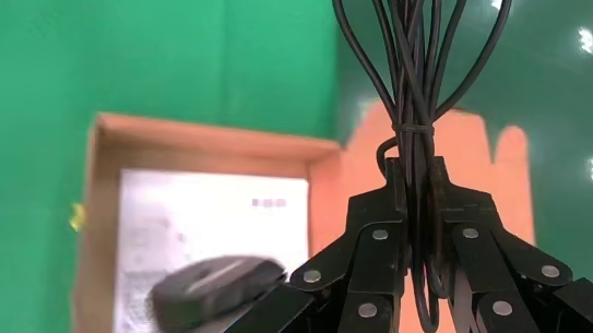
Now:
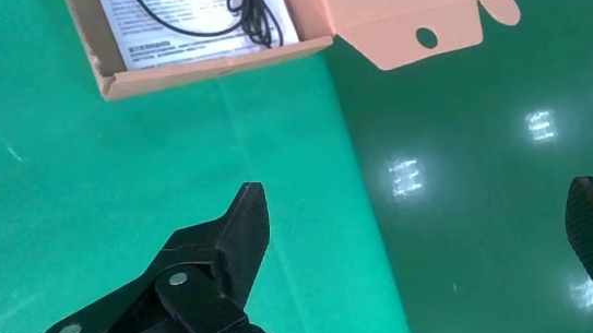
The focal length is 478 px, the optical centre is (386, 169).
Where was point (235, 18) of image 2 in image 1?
out of view
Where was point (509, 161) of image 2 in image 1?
out of view
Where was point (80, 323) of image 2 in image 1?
on the gripper
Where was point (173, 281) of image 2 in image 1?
on the gripper
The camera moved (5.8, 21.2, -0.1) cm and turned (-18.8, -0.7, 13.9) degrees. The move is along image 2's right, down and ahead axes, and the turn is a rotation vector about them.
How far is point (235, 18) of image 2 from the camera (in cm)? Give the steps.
In image 1: out of view, so can't triangulate
Depth by eye ≈ 41.8 cm
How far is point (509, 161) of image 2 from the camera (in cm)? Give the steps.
In image 1: out of view, so can't triangulate
Depth by eye ≈ 61.8 cm
